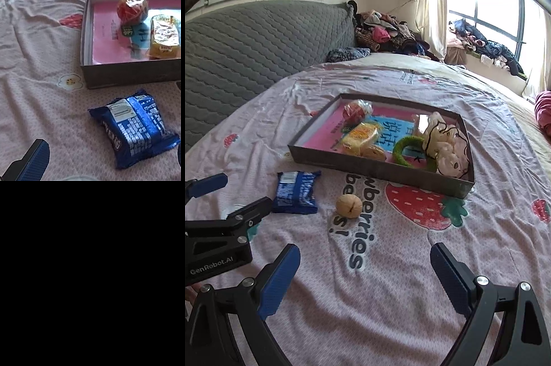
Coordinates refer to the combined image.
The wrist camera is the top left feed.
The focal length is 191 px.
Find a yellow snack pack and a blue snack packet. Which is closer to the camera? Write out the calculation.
Yellow snack pack: at (164, 36), depth ≈ 24.1 cm
Blue snack packet: at (134, 130), depth ≈ 17.0 cm
Comparison: 17.0 < 24.1
Closer: blue snack packet
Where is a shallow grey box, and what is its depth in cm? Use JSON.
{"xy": [180, 67], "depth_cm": 22.0}
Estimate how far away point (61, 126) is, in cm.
19.4
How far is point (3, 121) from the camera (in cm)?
19.5
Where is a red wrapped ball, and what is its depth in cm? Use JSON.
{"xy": [132, 9], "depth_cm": 26.6}
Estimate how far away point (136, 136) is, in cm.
16.5
